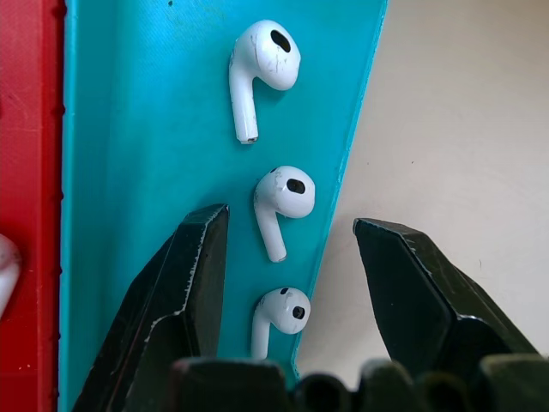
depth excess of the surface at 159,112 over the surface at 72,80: 1 in
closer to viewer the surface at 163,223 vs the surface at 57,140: The surface at 57,140
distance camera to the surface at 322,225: 4 in
